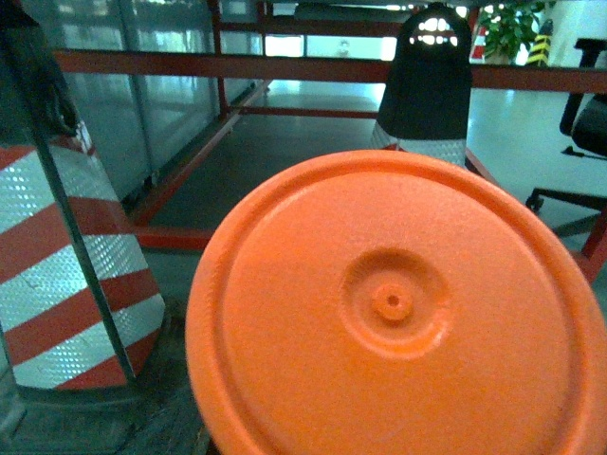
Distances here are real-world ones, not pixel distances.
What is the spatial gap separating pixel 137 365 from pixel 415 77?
630mm

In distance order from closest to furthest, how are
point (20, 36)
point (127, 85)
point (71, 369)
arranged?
point (20, 36), point (71, 369), point (127, 85)

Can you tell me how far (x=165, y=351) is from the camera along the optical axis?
74.2cm

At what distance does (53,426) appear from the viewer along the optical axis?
61.8 centimetres

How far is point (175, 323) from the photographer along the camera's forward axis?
80.7 centimetres

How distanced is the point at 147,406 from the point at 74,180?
0.396 metres

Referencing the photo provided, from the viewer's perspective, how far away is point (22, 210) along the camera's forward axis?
49.0 centimetres

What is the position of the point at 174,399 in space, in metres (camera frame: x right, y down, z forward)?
(-0.238, 0.289, 0.671)

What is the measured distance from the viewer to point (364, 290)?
0.136 meters

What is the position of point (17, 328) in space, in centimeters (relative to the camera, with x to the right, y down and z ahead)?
(-43.9, 13.9, 57.0)

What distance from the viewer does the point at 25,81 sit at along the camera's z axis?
0.444 meters

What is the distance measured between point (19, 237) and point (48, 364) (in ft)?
0.745

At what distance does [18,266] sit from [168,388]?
0.318 metres

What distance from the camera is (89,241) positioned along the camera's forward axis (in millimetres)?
544

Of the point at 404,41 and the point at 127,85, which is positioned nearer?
the point at 404,41

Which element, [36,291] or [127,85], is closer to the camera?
[36,291]

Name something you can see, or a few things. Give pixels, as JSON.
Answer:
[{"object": "capacitor", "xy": [397, 313]}]

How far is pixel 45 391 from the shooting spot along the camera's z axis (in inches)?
24.56
